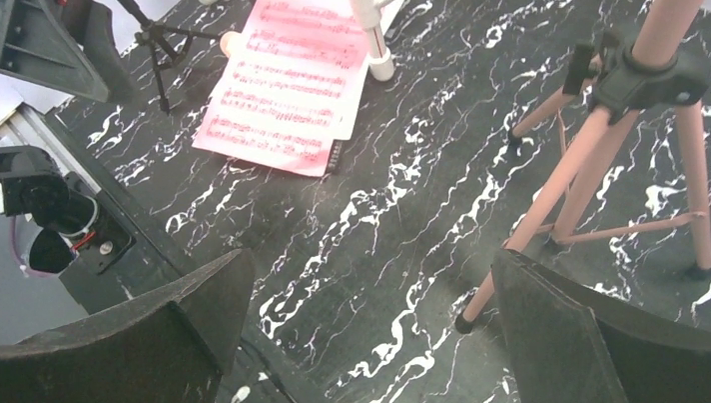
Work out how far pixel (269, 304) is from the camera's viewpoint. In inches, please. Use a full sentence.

The distance from the camera to pixel (269, 304) is 21.5 in.

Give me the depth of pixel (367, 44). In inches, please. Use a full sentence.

The distance between the lens and pixel (367, 44) is 22.7 in.

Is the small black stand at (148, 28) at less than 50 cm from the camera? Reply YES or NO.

NO

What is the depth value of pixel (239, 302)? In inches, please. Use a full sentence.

The distance from the camera to pixel (239, 302) is 5.3 in.

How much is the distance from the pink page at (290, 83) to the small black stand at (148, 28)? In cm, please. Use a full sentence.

Measured point to point, the pink page at (290, 83) and the small black stand at (148, 28) are 24.6 cm apart.

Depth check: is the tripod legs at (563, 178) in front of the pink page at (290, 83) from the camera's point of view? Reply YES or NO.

YES

